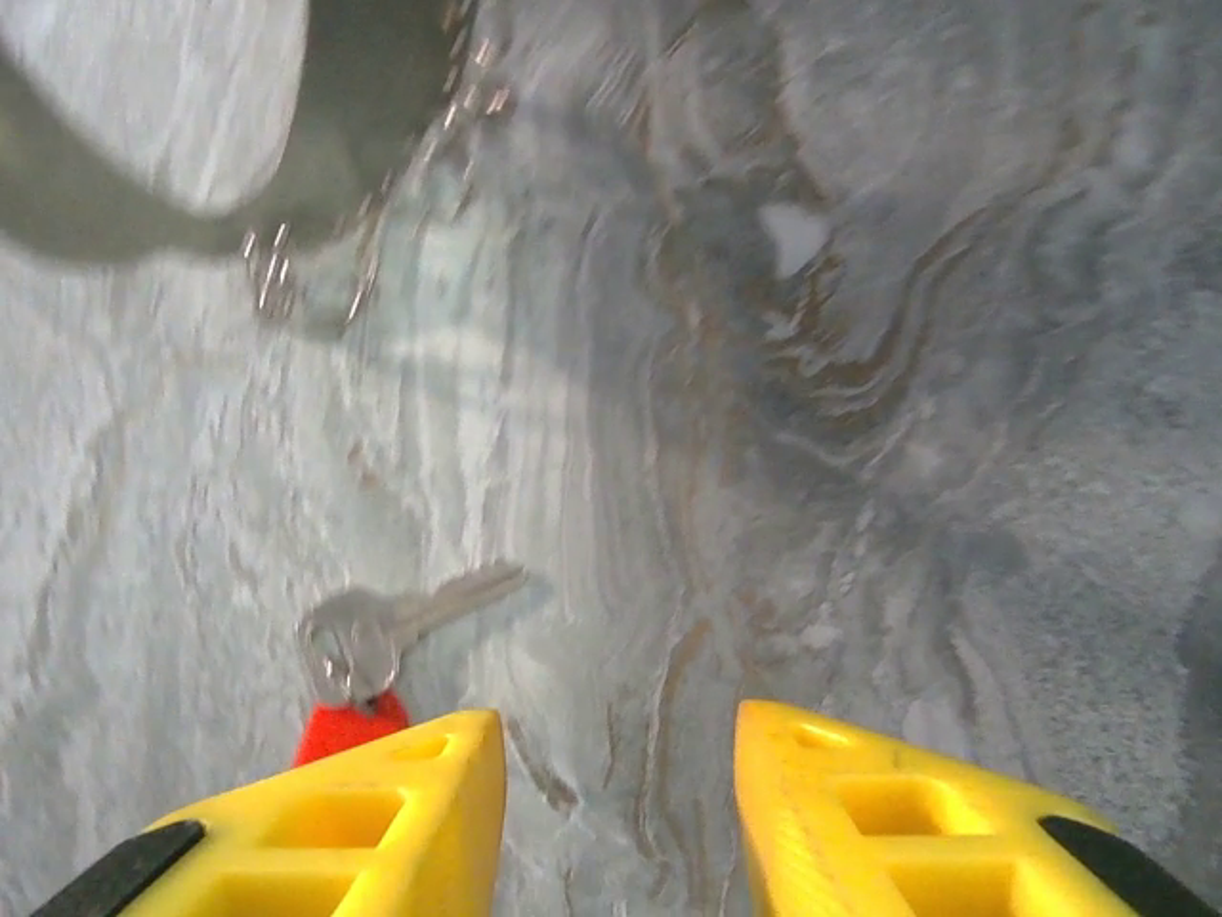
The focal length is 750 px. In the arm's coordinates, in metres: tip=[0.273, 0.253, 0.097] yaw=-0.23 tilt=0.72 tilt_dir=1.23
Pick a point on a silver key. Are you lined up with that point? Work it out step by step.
Silver key: pixel (354, 639)
Where the gripper would land, going straight down: (589, 708)
Gap right in the image: about -0.054 m
Gap up in the image: about 0.017 m
Image right, in the arm's axes = (cos(yaw), sin(yaw)) = (cos(-0.23), sin(-0.23)) = (0.974, -0.228)
Image up, in the arm's axes = (-sin(yaw), cos(yaw)) = (0.228, 0.974)
Move = gap right * image right + gap up * image up = -0.054 * (0.974, -0.228) + 0.017 * (0.228, 0.974) = (-0.049, 0.029) m
Goal = tip + move = (0.273, 0.253) + (-0.049, 0.029) = (0.224, 0.282) m
Distance to move = sqrt((-0.049)^2 + 0.029^2) = 0.057 m
Lined up (within 0.02 m)? 0.057 >= 0.02, so no
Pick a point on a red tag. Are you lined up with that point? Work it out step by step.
Red tag: pixel (337, 726)
Where the gripper would land, going straight down: (589, 708)
Gap right in the image: about -0.056 m
Gap up in the image: about -0.002 m
Image right, in the arm's axes = (cos(yaw), sin(yaw)) = (cos(-0.23), sin(-0.23)) = (0.974, -0.228)
Image up, in the arm's axes = (-sin(yaw), cos(yaw)) = (0.228, 0.974)
Move = gap right * image right + gap up * image up = -0.056 * (0.974, -0.228) + (-0.002) * (0.228, 0.974) = (-0.055, 0.011) m
Goal = tip + move = (0.273, 0.253) + (-0.055, 0.011) = (0.218, 0.264) m
Distance to move = sqrt((-0.055)^2 + 0.011^2) = 0.056 m
Lined up (within 0.02 m)? 0.056 >= 0.02, so no
